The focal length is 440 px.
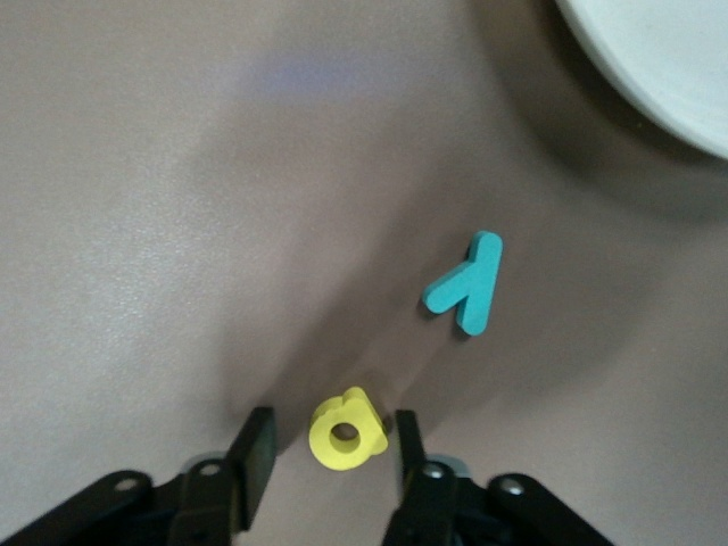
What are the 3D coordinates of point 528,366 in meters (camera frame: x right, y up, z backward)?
(0.060, -0.034, -0.163)

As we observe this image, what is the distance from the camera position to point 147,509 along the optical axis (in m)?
0.106

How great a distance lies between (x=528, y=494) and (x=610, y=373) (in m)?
0.085

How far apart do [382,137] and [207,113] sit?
2.17 inches

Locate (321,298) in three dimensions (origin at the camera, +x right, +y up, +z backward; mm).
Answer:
(-15, -8, -150)

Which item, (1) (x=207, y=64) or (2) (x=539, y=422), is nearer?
(1) (x=207, y=64)

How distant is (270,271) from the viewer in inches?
5.77

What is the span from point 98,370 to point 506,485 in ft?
0.434

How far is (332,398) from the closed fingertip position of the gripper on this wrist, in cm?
1.7

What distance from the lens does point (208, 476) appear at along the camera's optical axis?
11.3cm

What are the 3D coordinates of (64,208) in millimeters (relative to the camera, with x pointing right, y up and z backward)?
(-95, 21, -136)

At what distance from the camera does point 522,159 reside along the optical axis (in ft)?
0.484

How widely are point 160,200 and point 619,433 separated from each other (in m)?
0.189

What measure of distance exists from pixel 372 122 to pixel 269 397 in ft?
0.328

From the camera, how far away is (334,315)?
0.152 meters

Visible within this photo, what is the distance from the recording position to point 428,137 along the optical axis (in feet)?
0.470

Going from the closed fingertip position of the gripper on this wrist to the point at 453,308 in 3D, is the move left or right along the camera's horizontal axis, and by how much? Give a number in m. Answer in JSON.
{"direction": "right", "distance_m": 0.041}

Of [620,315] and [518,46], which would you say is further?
[620,315]

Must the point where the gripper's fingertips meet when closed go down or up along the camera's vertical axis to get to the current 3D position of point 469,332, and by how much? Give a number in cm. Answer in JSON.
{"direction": "up", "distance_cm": 4.0}

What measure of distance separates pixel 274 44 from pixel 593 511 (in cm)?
21.1

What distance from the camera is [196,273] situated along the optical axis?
0.473ft

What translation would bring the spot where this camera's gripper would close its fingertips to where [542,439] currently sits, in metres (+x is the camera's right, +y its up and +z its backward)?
(0.079, -0.004, -0.006)

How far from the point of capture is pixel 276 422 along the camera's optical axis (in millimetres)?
157

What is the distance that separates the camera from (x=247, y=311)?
0.486 feet
